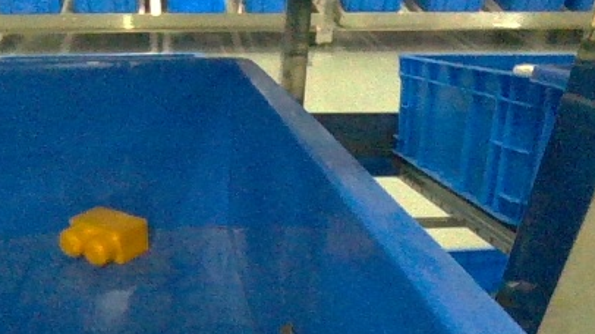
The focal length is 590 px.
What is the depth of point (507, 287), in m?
0.287
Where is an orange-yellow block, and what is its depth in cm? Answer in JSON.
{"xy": [106, 235], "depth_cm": 52.5}
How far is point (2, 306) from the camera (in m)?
0.471
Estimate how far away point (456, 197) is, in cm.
80.1
